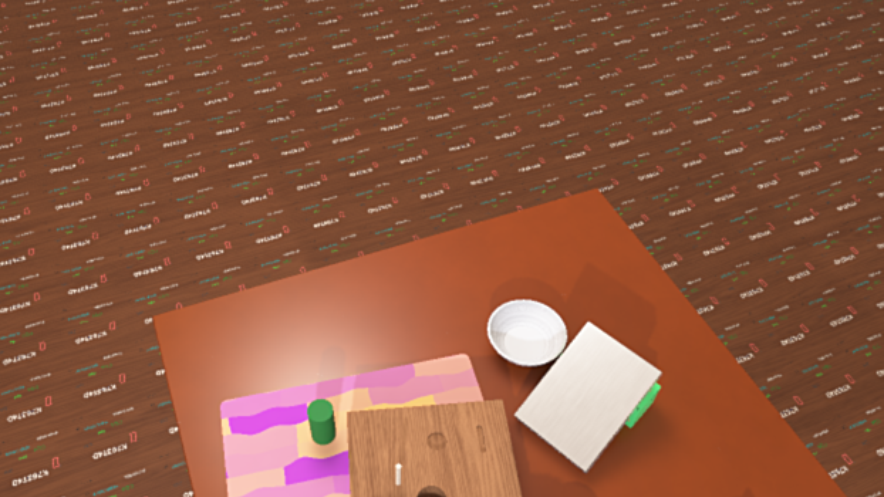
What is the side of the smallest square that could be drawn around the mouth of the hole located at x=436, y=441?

2.3 cm

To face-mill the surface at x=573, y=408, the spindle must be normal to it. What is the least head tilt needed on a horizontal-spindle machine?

66°

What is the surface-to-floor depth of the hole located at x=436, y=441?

0.6 cm

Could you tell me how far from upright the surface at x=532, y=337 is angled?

88°

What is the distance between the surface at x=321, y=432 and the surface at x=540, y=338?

32.5 cm

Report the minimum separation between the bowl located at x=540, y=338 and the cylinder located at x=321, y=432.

22.6 cm

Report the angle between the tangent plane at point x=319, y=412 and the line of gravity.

89°

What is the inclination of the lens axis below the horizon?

48°

